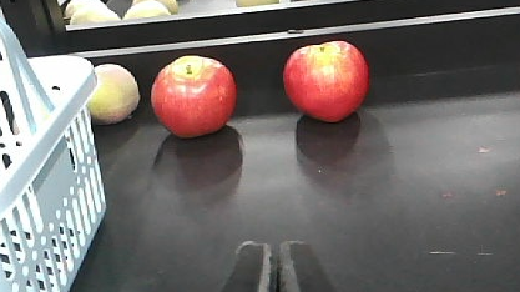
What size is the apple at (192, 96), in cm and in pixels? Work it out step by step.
True size ≈ 9.6 cm
Endpoints: (151, 96), (236, 96)
Size in pixels = 236 − 151 = 85 px
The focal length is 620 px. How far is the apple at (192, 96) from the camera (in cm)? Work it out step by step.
Distance from the camera = focal length × true size ÷ size in pixels = 620 × 9.6 ÷ 85 = 70.0 cm
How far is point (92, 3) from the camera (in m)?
1.00
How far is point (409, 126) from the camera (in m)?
0.70
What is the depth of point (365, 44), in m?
0.80
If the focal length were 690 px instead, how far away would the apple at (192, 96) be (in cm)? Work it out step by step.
Distance from the camera = focal length × true size ÷ size in pixels = 690 × 9.6 ÷ 85 = 77.9 cm
